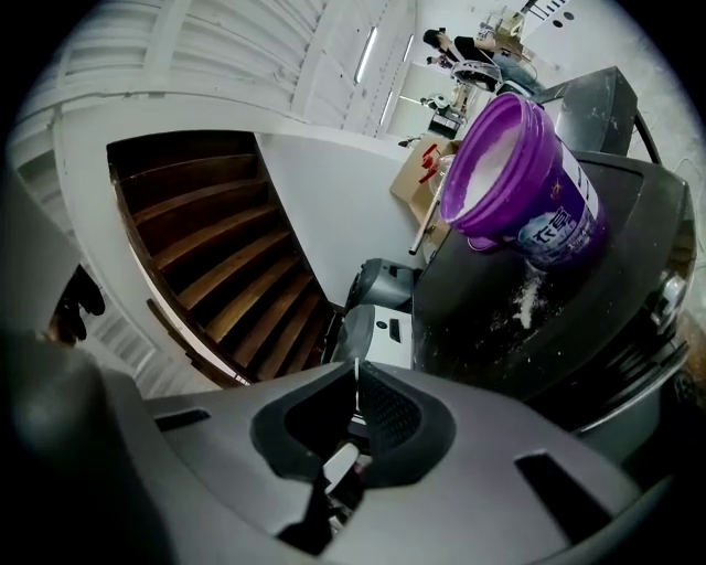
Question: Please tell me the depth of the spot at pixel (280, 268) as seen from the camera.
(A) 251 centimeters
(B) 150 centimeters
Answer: (B) 150 centimeters

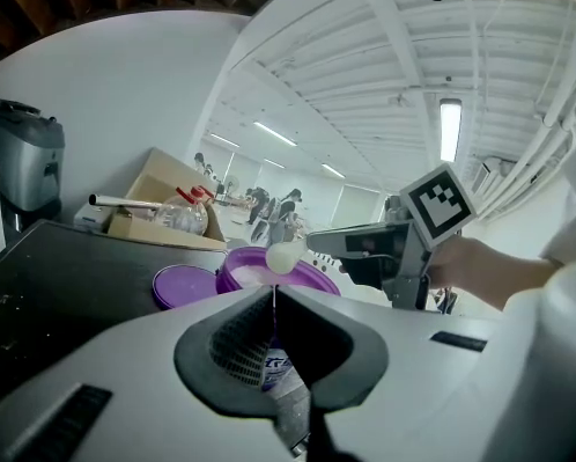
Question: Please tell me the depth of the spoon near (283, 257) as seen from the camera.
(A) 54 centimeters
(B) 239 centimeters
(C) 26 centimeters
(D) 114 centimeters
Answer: (C) 26 centimeters

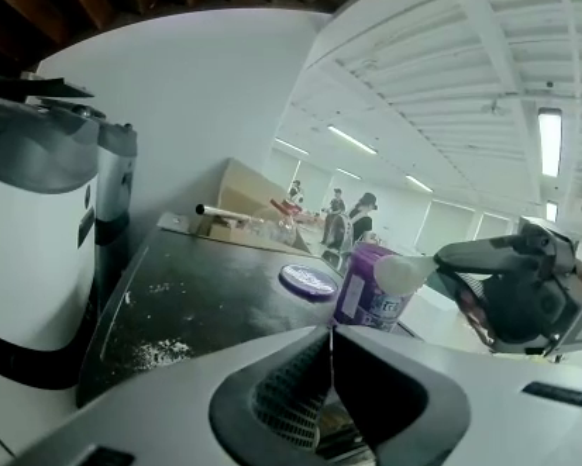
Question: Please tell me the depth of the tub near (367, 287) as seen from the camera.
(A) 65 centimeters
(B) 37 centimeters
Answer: (B) 37 centimeters

